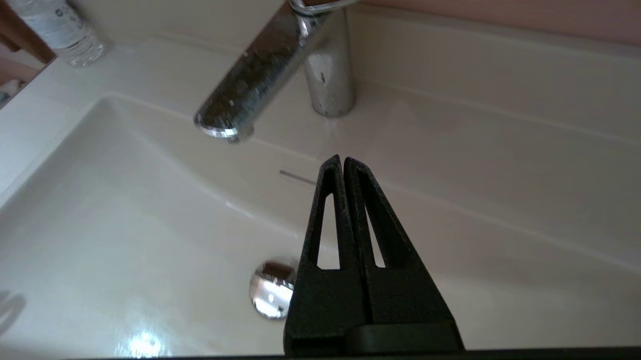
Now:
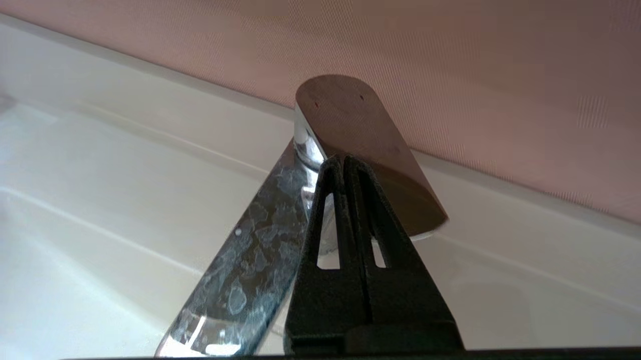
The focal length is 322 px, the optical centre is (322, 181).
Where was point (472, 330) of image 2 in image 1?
[460, 168]
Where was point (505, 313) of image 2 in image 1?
[492, 155]
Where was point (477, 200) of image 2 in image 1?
[460, 54]
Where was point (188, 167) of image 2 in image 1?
hidden
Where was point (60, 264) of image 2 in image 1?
[159, 156]
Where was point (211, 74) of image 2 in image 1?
out of view
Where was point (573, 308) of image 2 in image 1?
[562, 148]
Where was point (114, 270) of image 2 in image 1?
[192, 152]
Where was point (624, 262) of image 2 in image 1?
[604, 92]
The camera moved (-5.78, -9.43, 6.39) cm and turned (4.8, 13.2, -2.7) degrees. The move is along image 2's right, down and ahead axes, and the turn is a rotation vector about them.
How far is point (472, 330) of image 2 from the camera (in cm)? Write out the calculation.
Match in image 1: (460, 168)
Lens distortion: small
Without the rotation = (460, 168) rotated by (-4.8, -13.2, 2.7) degrees = (379, 199)
Parallax in y = 199 − 330 = -131 px
Pixels from centre = 199 − 181 = 18 px
Depth = (focal length × move down − pixels from centre × move ahead) ÷ parallax = (322 × (-9.43) − 18 × 6.39) ÷ (-131) = (-3036.46 − 115.02) ÷ (-131) = -3151.48 ÷ (-131) = 24.1 cm
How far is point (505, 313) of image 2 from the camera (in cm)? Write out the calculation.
Match in image 1: (492, 155)
Lens distortion: small
Without the rotation = (492, 155) rotated by (-4.8, -13.2, 2.7) degrees = (406, 189)
Parallax in y = 189 − 313 = -124 px
Pixels from centre = 189 − 181 = 8 px
Depth = (focal length × move down − pixels from centre × move ahead) ÷ parallax = (322 × (-9.43) − 8 × 6.39) ÷ (-124) = (-3036.46 − 51.12) ÷ (-124) = -3087.58 ÷ (-124) = 24.9 cm
